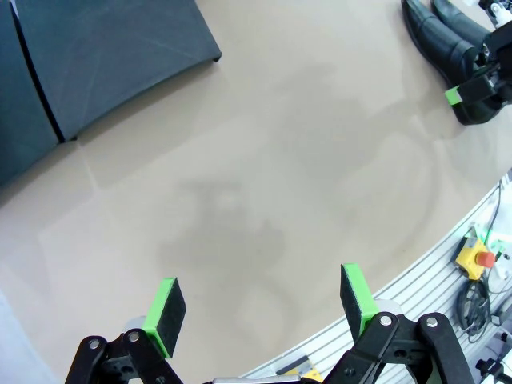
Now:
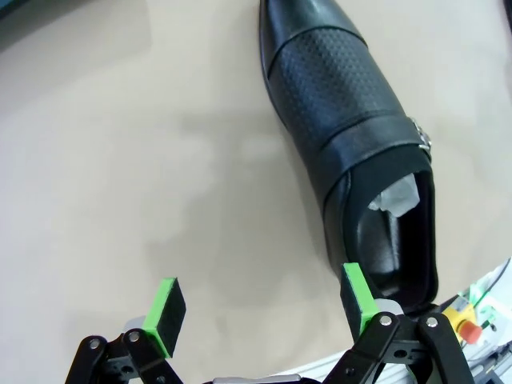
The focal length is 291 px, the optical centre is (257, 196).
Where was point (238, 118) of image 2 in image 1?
[302, 142]
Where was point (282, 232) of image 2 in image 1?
[341, 201]
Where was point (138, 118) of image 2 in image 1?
[247, 153]
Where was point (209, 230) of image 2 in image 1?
[302, 210]
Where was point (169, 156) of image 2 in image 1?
[270, 172]
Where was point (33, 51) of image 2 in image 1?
[154, 120]
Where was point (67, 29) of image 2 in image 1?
[179, 104]
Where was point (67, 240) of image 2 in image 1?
[211, 240]
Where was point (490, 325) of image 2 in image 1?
[502, 255]
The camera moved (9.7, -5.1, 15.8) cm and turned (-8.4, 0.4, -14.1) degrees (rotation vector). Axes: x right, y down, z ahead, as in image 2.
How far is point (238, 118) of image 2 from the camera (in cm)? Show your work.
Same point in image 1: (302, 142)
Lens distortion: small
Without the rotation = (302, 142) rotated by (8.4, -0.4, 14.1) degrees = (319, 110)
Shift in x = 319 - 238 = 81 px
Pixels from centre = 319 - 257 = 62 px
Depth = (focal length * move right - pixels from centre * move ahead) / shift = (291 * 9.7 - 62 * 15.8) / 81 = (2822.7 - 979.6) / 81 = 1843.1 / 81 = 22.8 cm
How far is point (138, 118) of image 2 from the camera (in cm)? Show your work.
Same point in image 1: (247, 153)
Lens distortion: too large to triangulate
Depth by eye ≈ 20.6 cm
